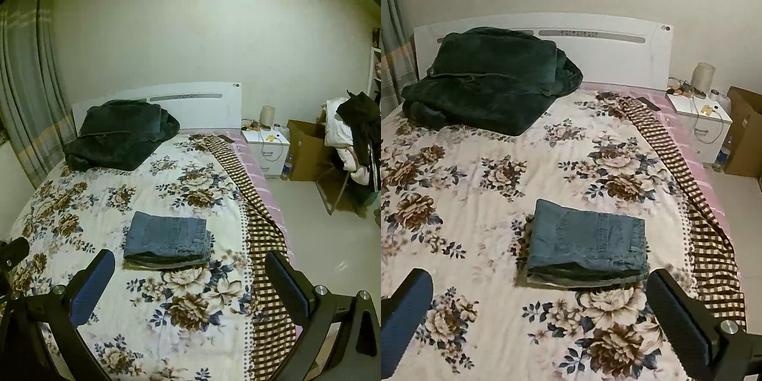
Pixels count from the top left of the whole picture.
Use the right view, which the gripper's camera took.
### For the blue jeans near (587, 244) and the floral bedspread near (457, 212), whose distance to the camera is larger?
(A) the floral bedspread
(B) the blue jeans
A

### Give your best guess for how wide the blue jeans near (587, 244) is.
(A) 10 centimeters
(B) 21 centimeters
B

